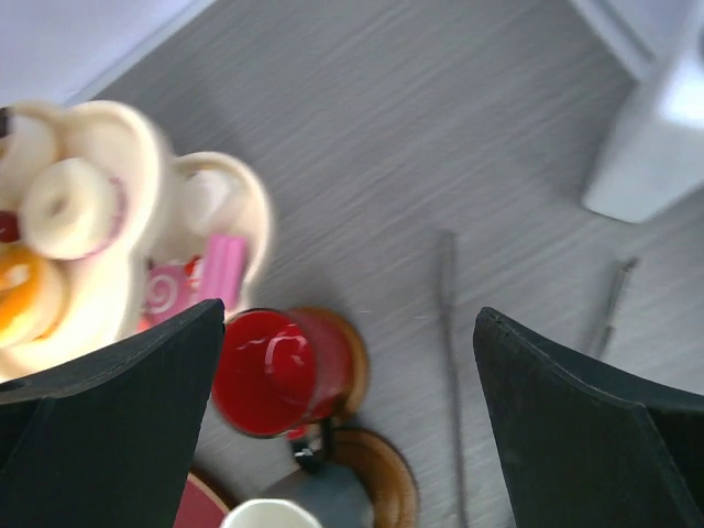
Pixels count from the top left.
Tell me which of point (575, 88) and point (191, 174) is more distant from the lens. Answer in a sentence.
Of point (575, 88) and point (191, 174), the one with the larger depth is point (191, 174).
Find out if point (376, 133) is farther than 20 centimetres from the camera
yes
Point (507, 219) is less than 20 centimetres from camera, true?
no
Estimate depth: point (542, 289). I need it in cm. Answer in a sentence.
The z-distance from the camera to point (542, 289) is 33.7 centimetres.
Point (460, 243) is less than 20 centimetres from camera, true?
no
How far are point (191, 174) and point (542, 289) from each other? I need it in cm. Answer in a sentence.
Point (191, 174) and point (542, 289) sit about 33.9 centimetres from each other.
